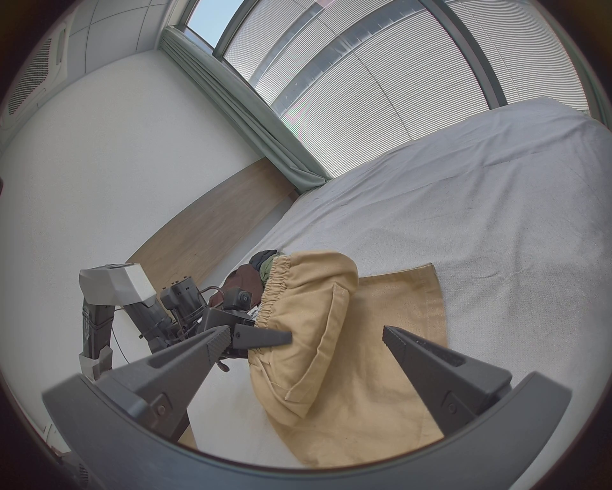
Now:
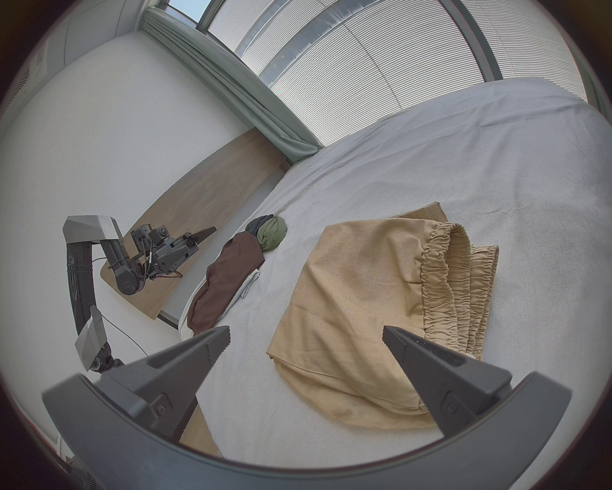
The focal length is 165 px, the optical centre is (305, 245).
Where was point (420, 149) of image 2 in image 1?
[423, 192]
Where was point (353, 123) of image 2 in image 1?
[360, 156]
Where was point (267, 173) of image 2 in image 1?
[275, 202]
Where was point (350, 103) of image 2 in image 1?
[357, 136]
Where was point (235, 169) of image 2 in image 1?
[244, 197]
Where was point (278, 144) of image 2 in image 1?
[287, 175]
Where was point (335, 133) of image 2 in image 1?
[344, 164]
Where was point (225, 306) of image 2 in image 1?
hidden
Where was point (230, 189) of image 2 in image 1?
[238, 217]
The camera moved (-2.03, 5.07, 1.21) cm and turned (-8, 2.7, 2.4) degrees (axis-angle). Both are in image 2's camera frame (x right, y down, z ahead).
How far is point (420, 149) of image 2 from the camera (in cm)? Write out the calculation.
In image 1: (423, 192)
Lens distortion: too large to triangulate
Estimated depth: about 32.7 cm
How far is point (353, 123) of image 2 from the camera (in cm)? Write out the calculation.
In image 1: (360, 156)
Lens distortion: too large to triangulate
Estimated depth: about 96.8 cm
